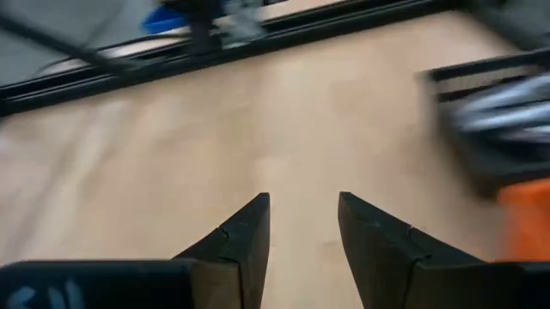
<question>Depth to the black bin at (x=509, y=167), please. Tell me briefly.</question>
<answer>Measured from the camera, the black bin is 16.5cm away.</answer>
<question>Say whether the arm needs to shift left or right to align with the black bin. Use a full sentence.</question>
<answer>Relative to the gripper, the black bin is on the right.</answer>
